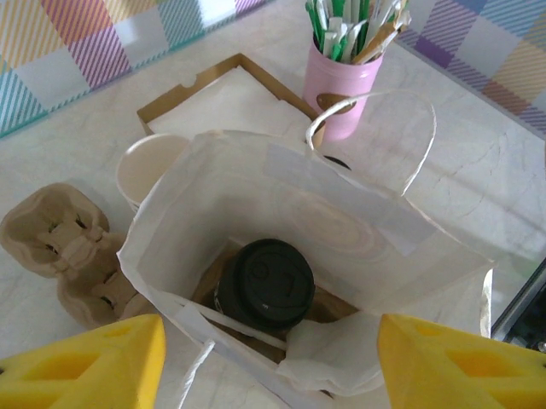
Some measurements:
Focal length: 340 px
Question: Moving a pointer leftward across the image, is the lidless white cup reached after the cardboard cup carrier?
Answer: no

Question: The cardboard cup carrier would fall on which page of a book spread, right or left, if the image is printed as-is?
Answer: left

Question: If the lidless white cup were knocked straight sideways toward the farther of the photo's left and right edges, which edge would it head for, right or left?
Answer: right

